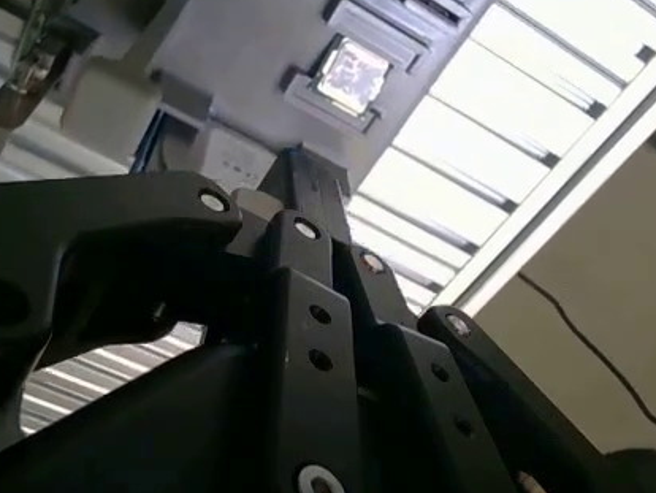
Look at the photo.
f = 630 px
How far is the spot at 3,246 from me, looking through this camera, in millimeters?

75 millimeters.

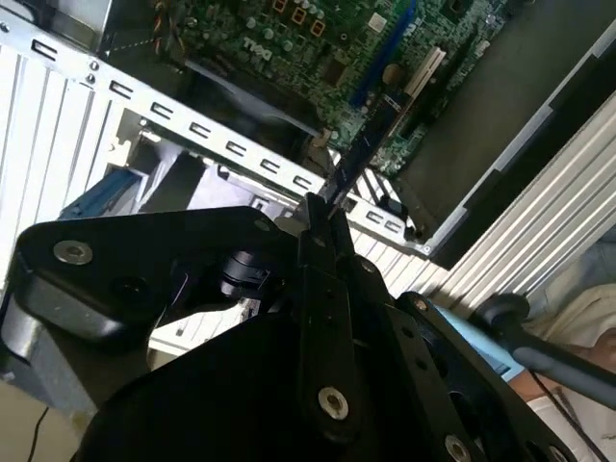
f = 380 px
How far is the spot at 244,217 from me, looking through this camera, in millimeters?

113 millimeters.

